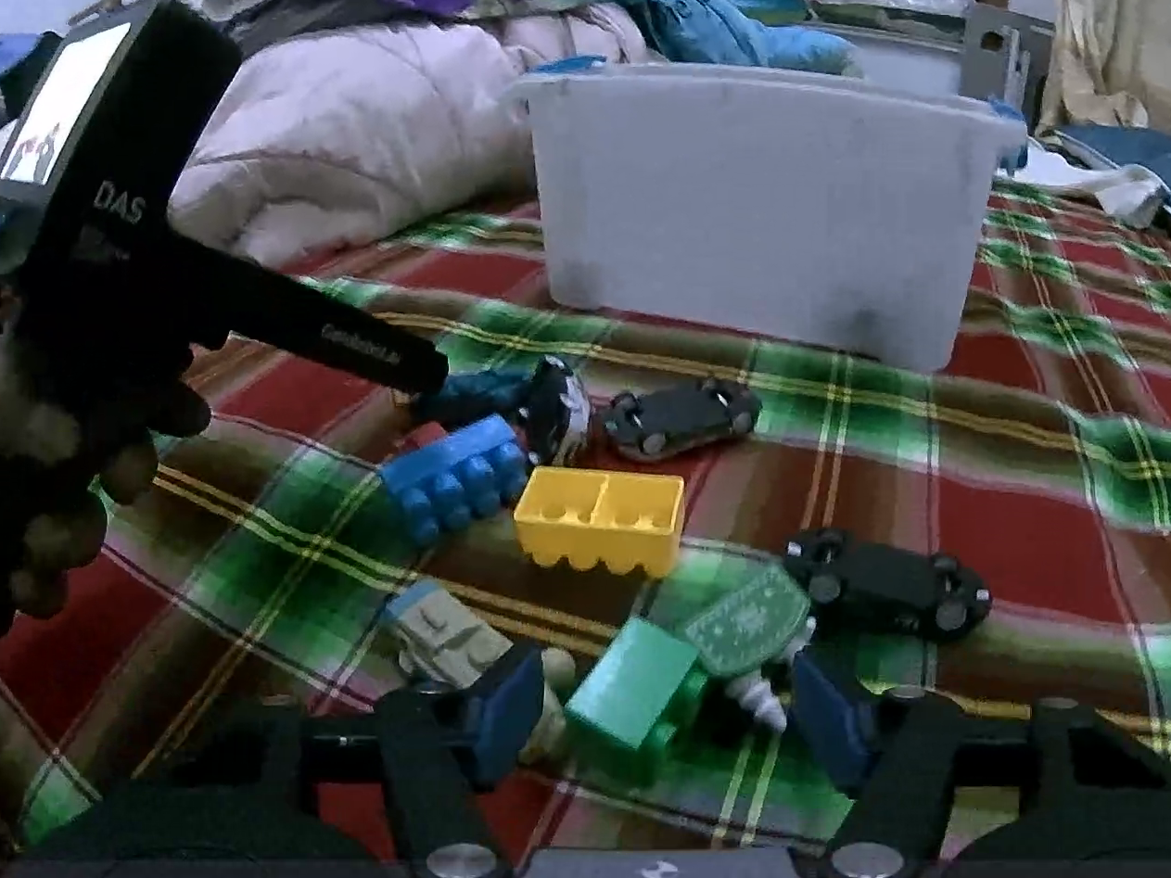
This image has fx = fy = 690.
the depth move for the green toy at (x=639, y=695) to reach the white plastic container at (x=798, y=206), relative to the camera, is farther
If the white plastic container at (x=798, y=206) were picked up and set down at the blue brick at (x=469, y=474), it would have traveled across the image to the left.
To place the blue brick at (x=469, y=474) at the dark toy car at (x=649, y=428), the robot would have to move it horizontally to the right in the image.
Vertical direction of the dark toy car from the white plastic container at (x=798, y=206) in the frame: down
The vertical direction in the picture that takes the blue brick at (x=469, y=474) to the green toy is down.
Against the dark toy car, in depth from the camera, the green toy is closer.
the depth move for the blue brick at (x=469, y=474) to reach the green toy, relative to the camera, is closer
